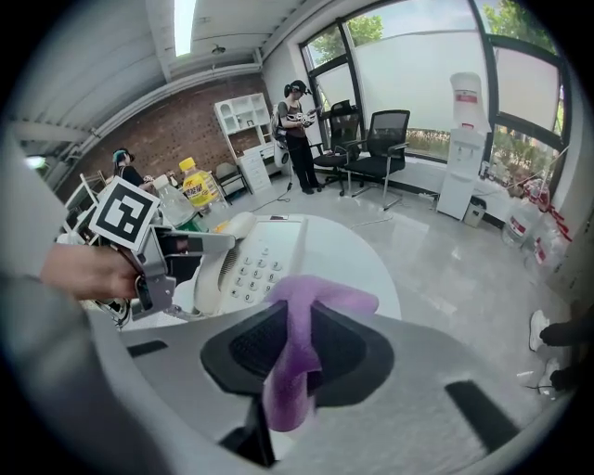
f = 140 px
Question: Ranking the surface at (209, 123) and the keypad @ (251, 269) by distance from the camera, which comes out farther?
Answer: The surface at (209, 123).

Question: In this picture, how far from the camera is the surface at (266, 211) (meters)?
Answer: 2.01 m.

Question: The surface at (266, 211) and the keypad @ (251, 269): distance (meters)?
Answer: 1.88 m.

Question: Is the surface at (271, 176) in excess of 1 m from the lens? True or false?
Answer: True.

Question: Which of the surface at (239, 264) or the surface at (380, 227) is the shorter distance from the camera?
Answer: The surface at (239, 264).

